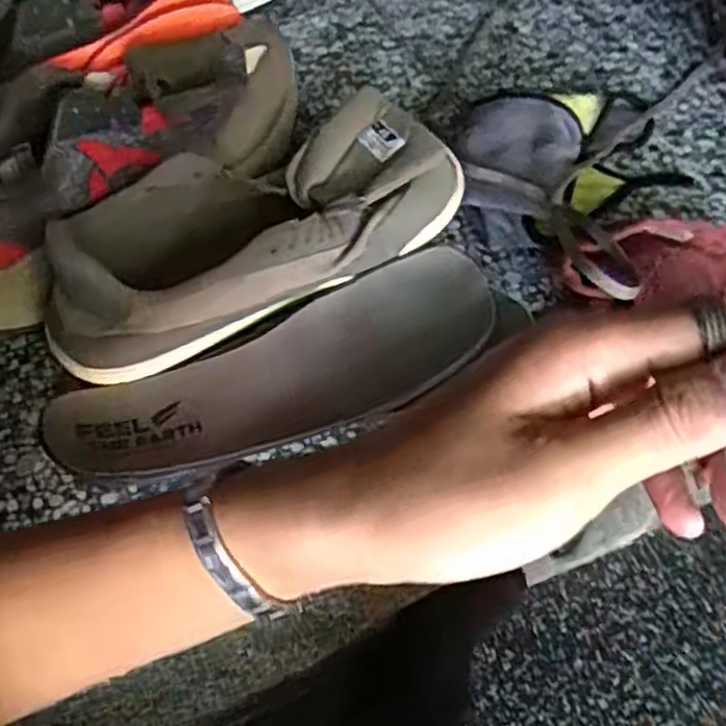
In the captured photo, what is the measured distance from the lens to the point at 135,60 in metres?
0.52

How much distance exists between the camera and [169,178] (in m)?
0.47

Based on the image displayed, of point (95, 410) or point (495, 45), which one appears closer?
point (95, 410)

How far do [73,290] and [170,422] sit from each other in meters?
0.10

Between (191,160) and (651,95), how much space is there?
14.64 inches

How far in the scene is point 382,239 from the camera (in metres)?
0.49

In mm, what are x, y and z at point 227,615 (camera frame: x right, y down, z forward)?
(-46, 84, 253)

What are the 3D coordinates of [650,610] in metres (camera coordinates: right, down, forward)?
(0.207, 0.181, 0.558)

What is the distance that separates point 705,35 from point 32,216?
560 mm

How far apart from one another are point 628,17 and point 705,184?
0.716 feet

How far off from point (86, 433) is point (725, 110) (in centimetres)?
52.8

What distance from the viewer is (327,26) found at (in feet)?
2.32

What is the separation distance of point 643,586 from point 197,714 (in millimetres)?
328

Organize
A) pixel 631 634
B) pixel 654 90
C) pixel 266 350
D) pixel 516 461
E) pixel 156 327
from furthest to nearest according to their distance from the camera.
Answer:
pixel 654 90
pixel 631 634
pixel 266 350
pixel 156 327
pixel 516 461

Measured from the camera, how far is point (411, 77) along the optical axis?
25.70 inches

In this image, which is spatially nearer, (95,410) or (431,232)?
(95,410)

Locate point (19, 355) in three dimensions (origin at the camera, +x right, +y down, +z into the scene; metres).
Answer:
(-0.222, -0.004, 0.491)

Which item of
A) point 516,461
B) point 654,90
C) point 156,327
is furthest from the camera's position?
point 654,90

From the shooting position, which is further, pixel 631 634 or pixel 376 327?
pixel 631 634

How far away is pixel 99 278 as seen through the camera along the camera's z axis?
0.41 m

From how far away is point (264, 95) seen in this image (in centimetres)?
54.5

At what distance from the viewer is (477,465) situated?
20.2 centimetres

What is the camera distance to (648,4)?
27.57 inches
